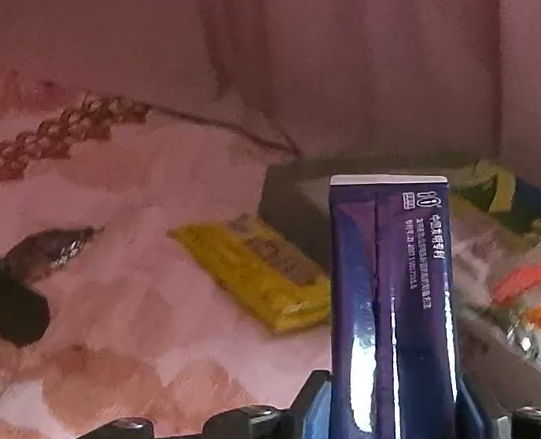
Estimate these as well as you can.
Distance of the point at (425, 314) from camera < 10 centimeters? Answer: no
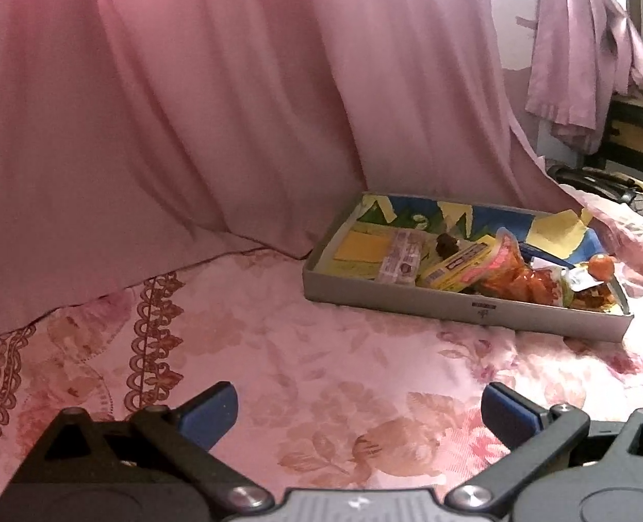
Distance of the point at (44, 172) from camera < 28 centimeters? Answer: no
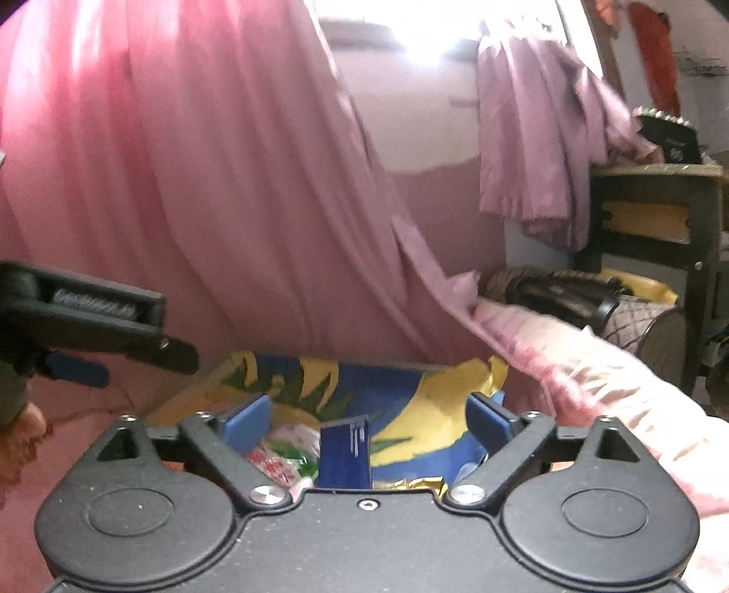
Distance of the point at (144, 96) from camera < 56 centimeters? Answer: yes
